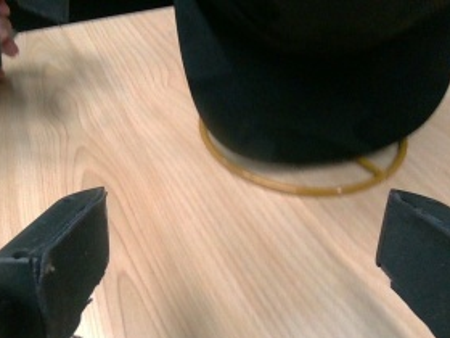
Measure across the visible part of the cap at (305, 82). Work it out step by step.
Actual size ≈ 17.5 cm
Edges: (188, 82), (449, 82)
Size in pixels = 449 - 188 = 261 px
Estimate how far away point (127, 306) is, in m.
0.175
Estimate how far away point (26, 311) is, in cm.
6.5
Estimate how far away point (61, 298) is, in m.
0.071
